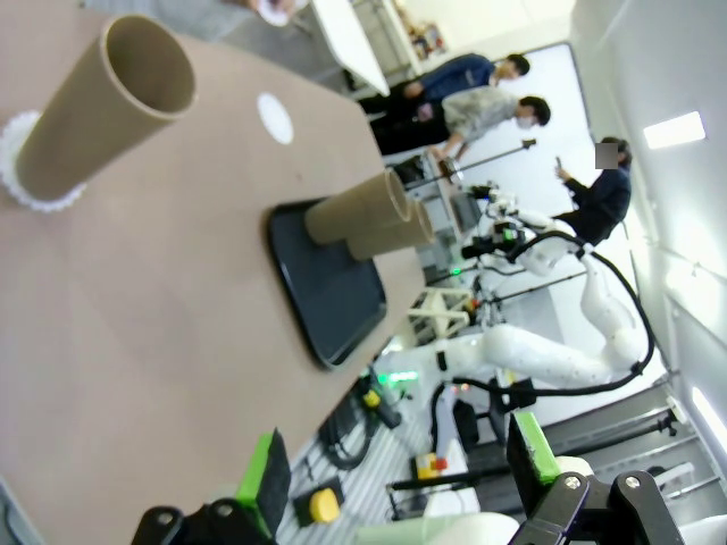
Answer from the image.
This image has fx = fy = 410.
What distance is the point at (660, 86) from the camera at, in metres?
About 2.097 m.
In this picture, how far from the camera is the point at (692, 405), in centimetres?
About 290.9 cm.
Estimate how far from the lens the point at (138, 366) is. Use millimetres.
About 325 mm.
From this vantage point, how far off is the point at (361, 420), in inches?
About 38.0 in.
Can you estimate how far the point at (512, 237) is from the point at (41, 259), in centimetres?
About 106.2 cm.
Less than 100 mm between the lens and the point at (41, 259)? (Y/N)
N.
